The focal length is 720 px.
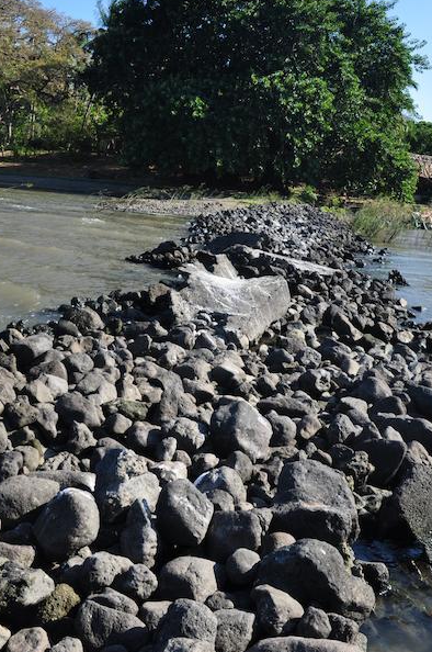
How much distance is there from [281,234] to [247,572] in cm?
1436

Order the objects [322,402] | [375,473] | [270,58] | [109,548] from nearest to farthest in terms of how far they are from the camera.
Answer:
1. [109,548]
2. [375,473]
3. [322,402]
4. [270,58]

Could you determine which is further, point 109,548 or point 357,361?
point 357,361

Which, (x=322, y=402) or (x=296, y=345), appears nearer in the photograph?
(x=322, y=402)

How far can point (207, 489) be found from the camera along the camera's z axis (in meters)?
3.71

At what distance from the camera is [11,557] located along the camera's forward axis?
2987 millimetres

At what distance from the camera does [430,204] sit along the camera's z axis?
4032 cm

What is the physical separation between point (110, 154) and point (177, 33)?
13.4 meters

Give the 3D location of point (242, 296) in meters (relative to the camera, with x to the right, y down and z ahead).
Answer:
(0.31, -0.34, 8.29)

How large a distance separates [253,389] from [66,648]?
10.9 ft

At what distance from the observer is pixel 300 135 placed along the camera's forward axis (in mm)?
27397

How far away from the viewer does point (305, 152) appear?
2818cm

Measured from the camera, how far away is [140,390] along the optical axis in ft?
16.7

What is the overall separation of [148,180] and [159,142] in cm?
508

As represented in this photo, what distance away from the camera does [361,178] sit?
3120cm

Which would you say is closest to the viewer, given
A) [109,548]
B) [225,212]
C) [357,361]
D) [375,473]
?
[109,548]

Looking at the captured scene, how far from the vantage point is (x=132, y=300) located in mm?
8219

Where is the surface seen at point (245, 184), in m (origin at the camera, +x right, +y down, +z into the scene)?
(1.29, -6.25, 31.74)

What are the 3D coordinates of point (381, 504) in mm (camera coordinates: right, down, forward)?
(955, 1031, 4174)

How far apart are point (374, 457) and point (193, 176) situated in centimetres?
2923

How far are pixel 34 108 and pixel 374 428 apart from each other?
37.9 metres

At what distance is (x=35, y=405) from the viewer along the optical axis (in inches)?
177

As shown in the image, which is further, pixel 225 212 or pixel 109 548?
pixel 225 212
